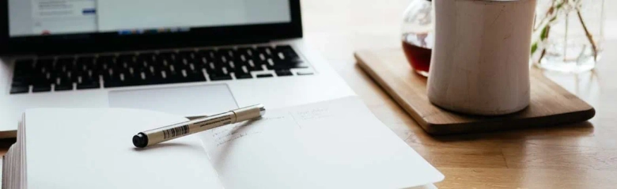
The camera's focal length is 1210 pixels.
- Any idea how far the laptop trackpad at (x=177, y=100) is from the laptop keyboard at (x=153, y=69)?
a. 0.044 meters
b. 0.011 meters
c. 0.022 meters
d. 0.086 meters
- d
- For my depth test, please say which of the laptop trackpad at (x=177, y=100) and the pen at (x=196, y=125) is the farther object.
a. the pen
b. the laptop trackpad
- b
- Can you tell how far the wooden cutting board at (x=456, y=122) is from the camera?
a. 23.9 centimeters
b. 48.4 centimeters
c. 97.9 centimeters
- c
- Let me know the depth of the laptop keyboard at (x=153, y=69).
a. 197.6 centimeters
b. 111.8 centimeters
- b
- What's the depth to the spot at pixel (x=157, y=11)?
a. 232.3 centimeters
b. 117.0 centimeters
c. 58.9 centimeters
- b
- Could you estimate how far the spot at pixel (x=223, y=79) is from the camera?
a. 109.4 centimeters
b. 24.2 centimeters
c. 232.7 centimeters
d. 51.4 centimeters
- a
